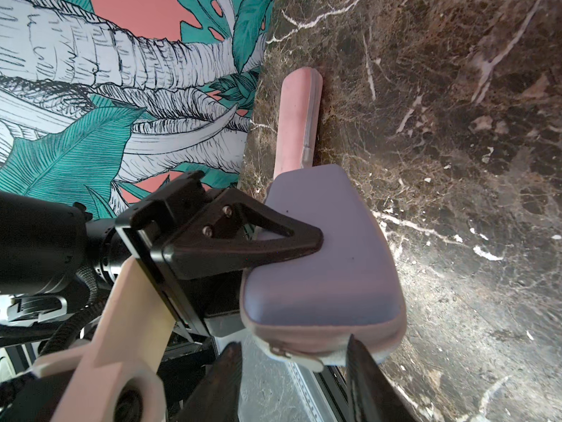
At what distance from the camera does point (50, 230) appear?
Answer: The depth is 15.2 cm.
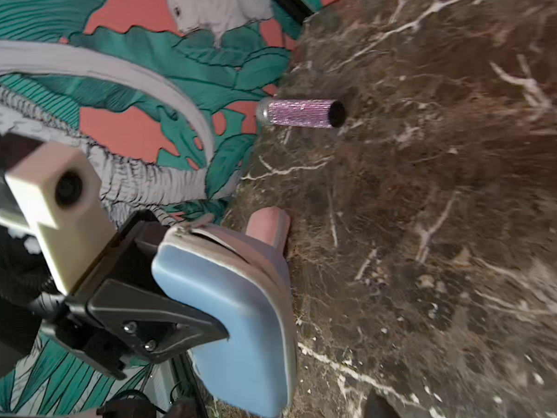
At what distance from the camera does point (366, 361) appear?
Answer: The depth is 29.9 cm.
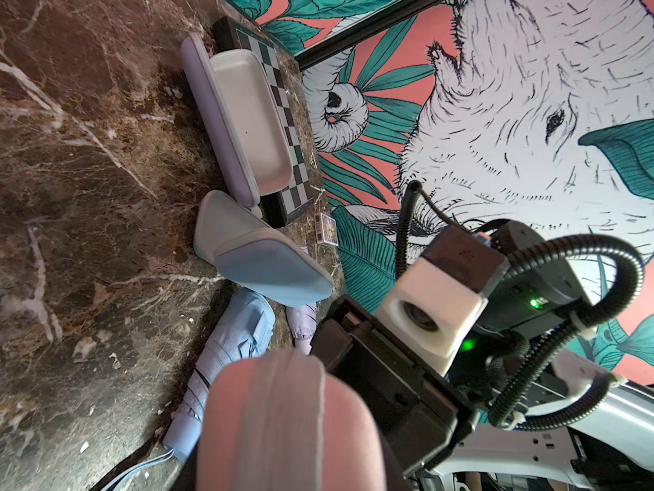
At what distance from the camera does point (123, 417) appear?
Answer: The depth is 20.4 cm.
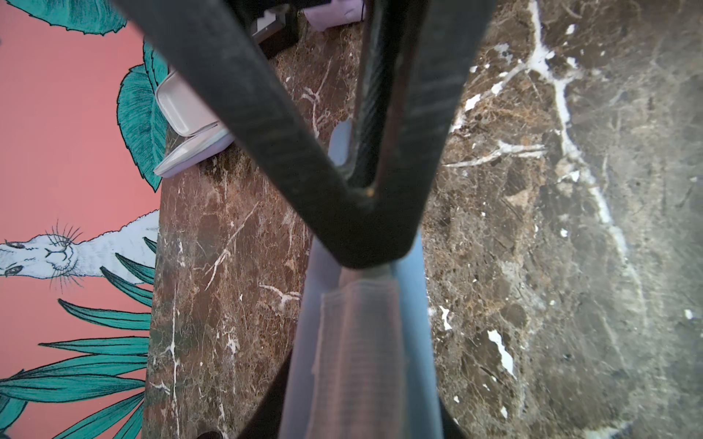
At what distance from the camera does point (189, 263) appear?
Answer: The depth is 42.0 cm.
